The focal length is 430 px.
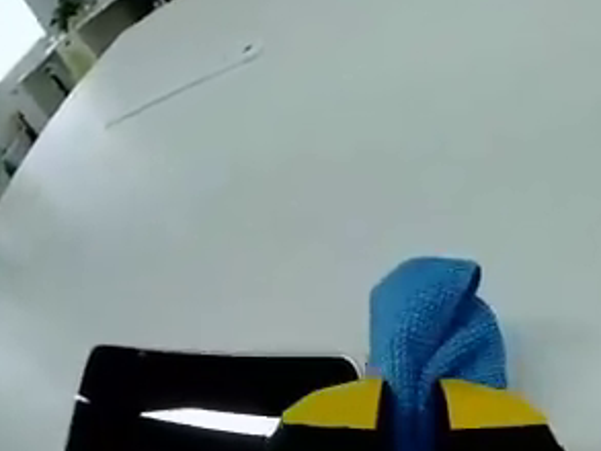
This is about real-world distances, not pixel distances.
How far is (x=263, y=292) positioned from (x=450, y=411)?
0.535 feet

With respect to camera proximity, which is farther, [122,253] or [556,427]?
[122,253]

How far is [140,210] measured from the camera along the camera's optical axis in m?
0.370

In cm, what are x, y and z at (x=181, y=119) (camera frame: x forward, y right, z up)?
(44.0, -13.0, 10.9)

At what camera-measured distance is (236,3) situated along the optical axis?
0.653 m

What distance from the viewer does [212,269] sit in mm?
275

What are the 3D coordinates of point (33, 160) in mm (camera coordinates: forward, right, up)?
(770, -564, 116)

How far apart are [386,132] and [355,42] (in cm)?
14.4

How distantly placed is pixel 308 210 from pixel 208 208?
92 mm

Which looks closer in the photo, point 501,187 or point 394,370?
point 394,370

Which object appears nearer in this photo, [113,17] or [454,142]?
[454,142]

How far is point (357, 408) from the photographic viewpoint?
9.3 cm

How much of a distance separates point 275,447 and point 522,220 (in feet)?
0.523

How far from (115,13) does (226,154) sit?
4189 millimetres

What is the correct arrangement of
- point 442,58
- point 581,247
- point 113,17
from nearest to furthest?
point 581,247
point 442,58
point 113,17

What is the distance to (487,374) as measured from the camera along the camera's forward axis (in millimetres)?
111

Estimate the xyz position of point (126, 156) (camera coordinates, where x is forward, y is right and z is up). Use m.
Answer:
(0.461, -0.201, 0.073)

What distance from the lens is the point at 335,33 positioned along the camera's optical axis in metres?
0.394

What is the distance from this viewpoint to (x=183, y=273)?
28.7cm

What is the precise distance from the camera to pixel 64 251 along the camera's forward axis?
41.2cm

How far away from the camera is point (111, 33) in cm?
358.0

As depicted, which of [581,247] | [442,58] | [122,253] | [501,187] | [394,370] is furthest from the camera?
[122,253]

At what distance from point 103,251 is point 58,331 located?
0.280 ft
